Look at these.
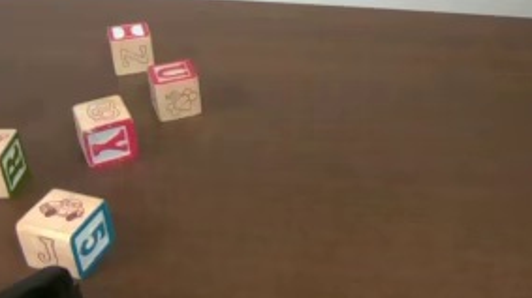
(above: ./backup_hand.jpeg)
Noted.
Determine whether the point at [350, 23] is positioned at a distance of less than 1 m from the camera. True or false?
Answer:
true
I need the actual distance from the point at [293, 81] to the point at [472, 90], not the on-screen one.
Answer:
~0.146 m
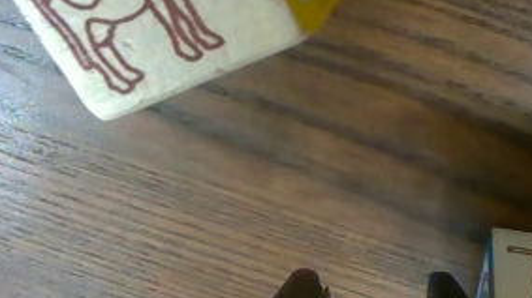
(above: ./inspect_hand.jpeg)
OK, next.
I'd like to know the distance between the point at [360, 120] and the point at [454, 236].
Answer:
~0.028 m
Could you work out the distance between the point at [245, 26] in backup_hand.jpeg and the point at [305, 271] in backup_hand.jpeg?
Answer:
~0.310 m
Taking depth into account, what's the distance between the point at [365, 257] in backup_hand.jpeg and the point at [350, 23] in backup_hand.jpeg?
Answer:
~0.312 m
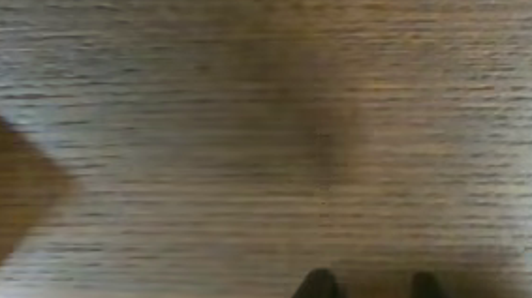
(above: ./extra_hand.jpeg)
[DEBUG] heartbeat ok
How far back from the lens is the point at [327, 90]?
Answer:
~0.105 m
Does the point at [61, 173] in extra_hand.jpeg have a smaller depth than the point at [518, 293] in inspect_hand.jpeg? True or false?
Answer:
false
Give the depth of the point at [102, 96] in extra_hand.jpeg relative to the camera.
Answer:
~0.114 m
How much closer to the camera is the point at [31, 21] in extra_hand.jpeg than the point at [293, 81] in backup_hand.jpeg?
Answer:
0.387 m
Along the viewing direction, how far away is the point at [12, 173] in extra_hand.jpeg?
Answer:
~0.125 m
